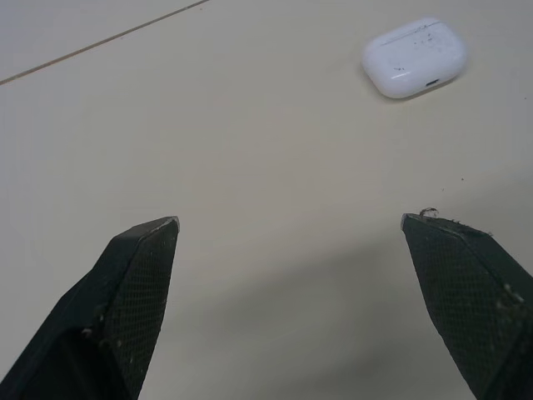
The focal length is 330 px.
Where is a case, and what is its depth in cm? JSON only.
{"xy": [412, 57], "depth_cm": 17.2}
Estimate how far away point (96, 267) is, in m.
0.067
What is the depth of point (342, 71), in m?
0.188
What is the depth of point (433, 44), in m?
0.173
